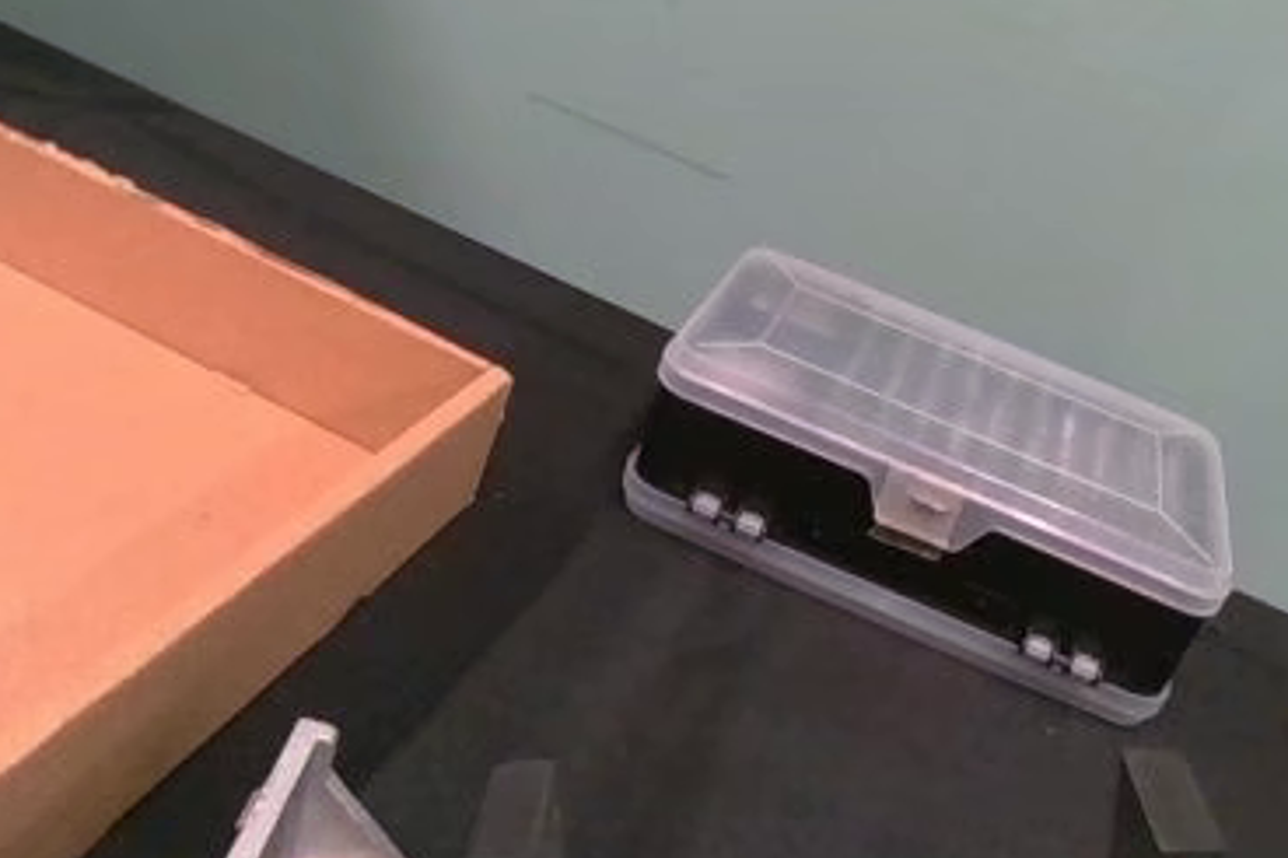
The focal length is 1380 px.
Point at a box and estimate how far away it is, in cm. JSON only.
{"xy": [859, 446], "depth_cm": 34.8}
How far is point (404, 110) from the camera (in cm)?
78.5
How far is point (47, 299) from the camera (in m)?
0.371
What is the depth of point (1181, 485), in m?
0.378
